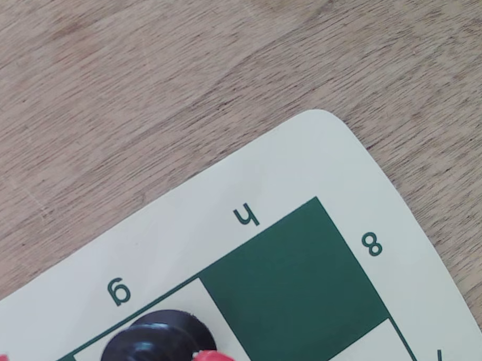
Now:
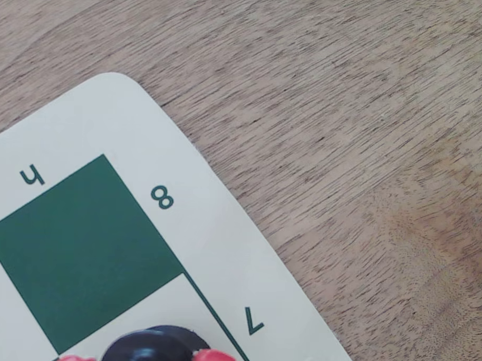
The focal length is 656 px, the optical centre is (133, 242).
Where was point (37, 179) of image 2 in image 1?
[251, 220]
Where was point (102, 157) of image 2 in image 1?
[315, 200]
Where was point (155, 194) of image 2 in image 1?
[366, 240]
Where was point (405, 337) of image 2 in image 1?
out of view
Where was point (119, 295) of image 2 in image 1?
[332, 339]
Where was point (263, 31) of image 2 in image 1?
[450, 77]
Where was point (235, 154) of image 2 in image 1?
[432, 202]
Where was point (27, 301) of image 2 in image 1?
[243, 345]
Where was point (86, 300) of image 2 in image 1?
[301, 343]
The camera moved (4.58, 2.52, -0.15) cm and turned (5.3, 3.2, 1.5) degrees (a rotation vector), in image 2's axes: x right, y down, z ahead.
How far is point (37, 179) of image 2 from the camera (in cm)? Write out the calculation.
In image 1: (251, 220)
Lens distortion: small
Without the rotation = (251, 220) rotated by (-5.3, -3.2, -1.5) degrees = (214, 278)
Disparity in x = 214 - 37 = 177 px
Pixels from centre = 214 - 133 = 81 px
Depth = (focal length × move right - pixels from centre × move ahead) / disparity = (656 × 4.58 - 81 × (-0.15)) / 177 = (3004.48 - (-12.15)) / 177 = 3016.63 / 177 = 17.0 cm
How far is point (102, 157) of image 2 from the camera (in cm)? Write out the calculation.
In image 1: (315, 200)
Lens distortion: too large to triangulate
Depth by eye ≈ 16.8 cm
